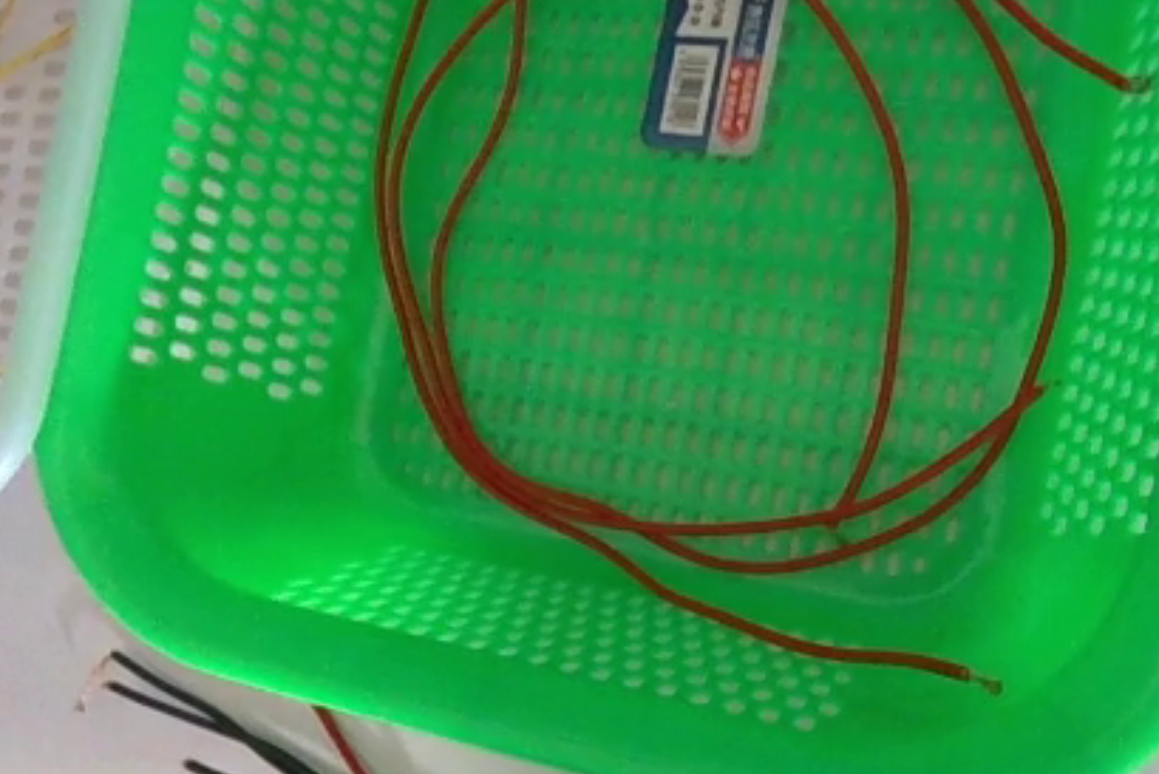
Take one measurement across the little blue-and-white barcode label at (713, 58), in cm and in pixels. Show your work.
Real size ≈ 3.5 cm
Endpoints: (657, 48), (774, 70)
Size in the image = √((774 - 657)² + (70 - 48)²) = 119 px
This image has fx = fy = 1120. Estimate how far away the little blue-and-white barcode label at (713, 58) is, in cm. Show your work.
Distance = focal length × real size / size in the image = 1120 × 3.5 / 119 = 32.9 cm
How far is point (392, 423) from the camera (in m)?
0.343
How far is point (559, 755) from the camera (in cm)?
22.3
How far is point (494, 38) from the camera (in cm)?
34.0
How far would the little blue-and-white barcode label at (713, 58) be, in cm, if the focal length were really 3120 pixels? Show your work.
Distance = focal length × real size / size in the image = 3120 × 3.5 / 119 = 91.8 cm
